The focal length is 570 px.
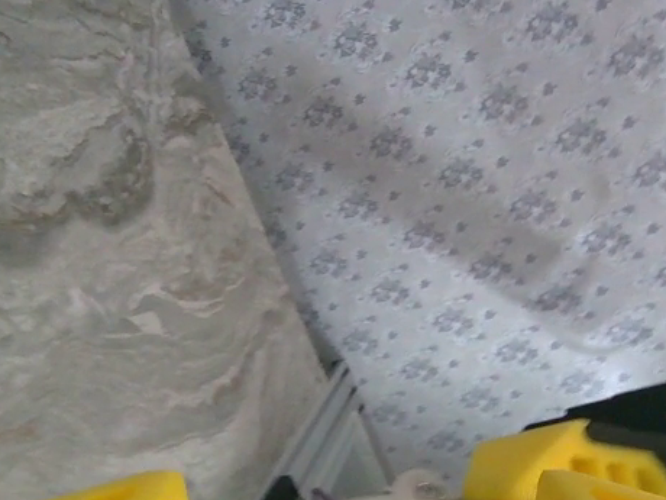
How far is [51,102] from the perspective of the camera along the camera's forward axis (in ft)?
1.480

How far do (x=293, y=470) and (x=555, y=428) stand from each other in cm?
50.0

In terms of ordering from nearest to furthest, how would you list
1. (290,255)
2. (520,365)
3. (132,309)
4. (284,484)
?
(132,309) → (284,484) → (520,365) → (290,255)

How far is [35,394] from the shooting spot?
373 mm

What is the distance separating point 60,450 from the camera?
1.237 ft

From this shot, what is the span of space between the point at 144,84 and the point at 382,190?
0.928 feet

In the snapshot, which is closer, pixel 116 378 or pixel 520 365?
pixel 116 378

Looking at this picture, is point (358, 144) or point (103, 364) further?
point (358, 144)

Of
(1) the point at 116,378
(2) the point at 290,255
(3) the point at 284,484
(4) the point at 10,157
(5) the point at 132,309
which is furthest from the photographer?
(2) the point at 290,255

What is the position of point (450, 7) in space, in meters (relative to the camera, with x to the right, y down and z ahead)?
(0.121, -0.247, 0.592)

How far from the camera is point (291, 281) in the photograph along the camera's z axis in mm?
763

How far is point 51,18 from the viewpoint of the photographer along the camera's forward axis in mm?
475

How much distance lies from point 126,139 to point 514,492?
47.1 cm

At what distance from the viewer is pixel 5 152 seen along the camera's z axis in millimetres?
404

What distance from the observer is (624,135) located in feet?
1.891

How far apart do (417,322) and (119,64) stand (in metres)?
0.442

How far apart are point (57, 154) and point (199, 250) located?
0.161 metres

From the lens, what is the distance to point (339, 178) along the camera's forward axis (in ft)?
2.276

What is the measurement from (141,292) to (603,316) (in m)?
0.503

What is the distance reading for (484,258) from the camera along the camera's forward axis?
0.666 metres

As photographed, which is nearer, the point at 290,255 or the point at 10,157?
the point at 10,157

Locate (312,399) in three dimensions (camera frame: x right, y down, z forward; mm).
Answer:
(-25, 179, 673)

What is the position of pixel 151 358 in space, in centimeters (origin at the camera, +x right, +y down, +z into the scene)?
(-15.0, 9.0, 46.9)
